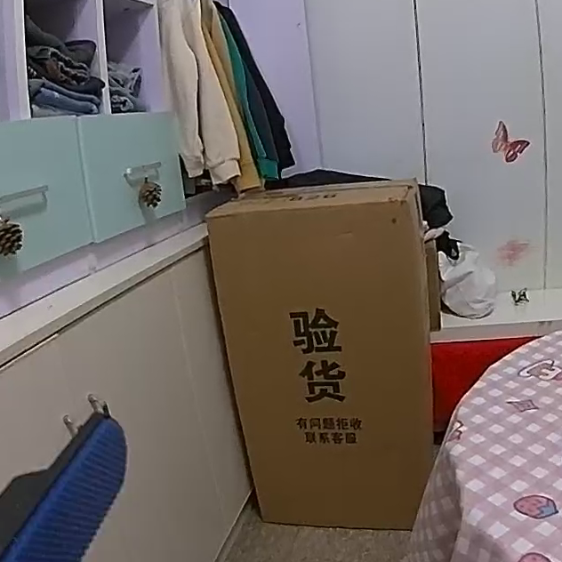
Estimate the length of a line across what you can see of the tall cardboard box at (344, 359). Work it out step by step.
True size ≈ 44.5 cm
Edges: (231, 369), (428, 352)
Apparent size = √((428 − 231)² + (369 − 352)²) = 198 px
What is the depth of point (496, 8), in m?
1.57
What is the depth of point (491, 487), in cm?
37.8
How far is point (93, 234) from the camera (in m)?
0.93
